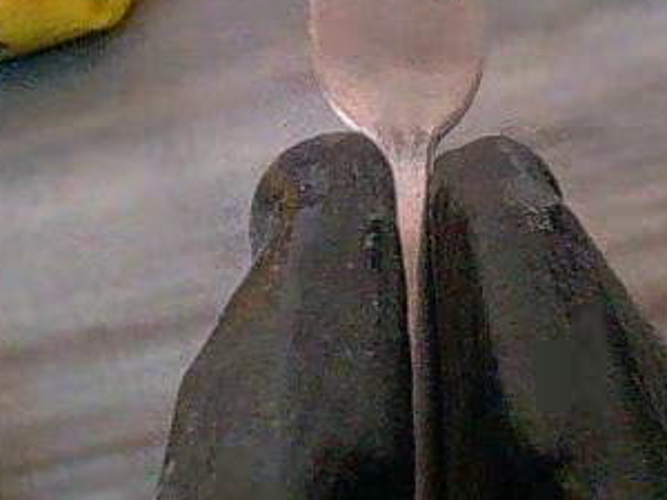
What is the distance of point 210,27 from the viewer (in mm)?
352

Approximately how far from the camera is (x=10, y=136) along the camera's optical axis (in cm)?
32.5

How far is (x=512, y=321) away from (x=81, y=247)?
0.208 metres

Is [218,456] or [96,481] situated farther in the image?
[96,481]

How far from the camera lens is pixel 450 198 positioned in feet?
0.278

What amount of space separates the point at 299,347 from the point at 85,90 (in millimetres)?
296

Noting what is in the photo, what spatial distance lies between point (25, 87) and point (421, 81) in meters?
0.279

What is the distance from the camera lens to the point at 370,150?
9.3 cm

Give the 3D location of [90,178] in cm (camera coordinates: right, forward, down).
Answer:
(-7.7, 28.6, -2.3)

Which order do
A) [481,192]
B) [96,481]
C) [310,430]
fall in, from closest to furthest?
[310,430], [481,192], [96,481]

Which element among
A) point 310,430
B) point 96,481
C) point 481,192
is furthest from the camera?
point 96,481

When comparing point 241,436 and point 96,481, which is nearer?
point 241,436

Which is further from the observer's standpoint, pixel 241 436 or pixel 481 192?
pixel 481 192

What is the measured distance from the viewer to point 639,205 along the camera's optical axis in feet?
0.684

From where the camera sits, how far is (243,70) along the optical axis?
316 mm

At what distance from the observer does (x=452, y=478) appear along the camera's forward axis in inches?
2.87

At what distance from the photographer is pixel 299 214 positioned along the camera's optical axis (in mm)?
79

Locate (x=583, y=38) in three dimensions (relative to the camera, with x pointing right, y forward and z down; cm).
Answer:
(7.8, 27.1, -6.5)

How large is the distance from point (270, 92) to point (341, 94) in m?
0.189

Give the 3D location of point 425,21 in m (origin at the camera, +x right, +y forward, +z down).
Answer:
(0.012, 0.115, -0.030)

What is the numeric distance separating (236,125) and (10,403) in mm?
113

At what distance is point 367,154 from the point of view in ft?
0.299

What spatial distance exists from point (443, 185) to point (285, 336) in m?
0.031
